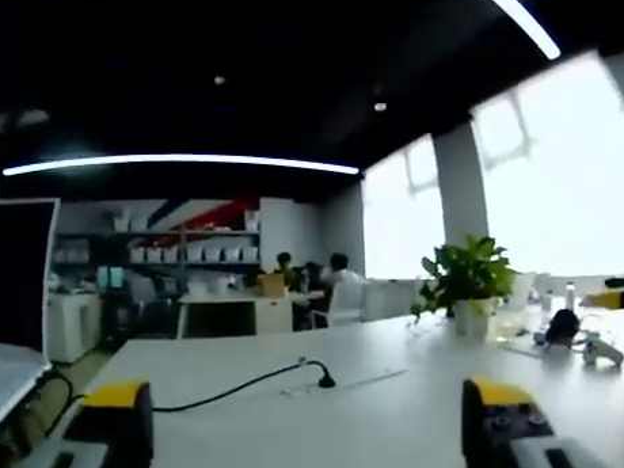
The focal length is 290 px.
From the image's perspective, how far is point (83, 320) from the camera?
8.092 feet

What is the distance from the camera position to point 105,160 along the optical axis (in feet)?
10.037

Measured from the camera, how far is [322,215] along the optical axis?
6017 mm

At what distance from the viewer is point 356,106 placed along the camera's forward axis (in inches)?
118.55

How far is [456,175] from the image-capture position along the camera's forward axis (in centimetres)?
284.3

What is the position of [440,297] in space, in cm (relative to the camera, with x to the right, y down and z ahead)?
(46.7, 22.4, 93.7)

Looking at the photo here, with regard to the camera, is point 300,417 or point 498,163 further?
point 498,163

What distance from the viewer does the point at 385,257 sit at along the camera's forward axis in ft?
13.445

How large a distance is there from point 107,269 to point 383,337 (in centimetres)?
359.6

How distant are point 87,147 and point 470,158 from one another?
5.066 metres

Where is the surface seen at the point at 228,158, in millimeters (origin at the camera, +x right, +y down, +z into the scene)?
(-1115, -1038, 3621)

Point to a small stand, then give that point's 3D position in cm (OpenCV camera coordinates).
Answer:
(323,377), at (2.5, 30.0, 54.0)

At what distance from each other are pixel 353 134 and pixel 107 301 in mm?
4229

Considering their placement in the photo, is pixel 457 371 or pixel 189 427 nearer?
pixel 189 427

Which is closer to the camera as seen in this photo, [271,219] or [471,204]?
[471,204]

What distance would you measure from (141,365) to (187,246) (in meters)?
4.512

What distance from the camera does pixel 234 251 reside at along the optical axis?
5.018 metres

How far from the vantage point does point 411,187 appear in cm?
361.6
